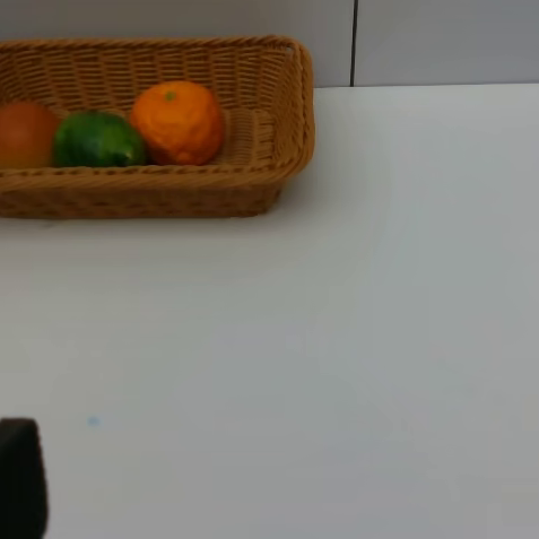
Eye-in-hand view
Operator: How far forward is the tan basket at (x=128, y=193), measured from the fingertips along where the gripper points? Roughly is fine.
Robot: 40 cm or so.
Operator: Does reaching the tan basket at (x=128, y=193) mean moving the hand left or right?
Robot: left
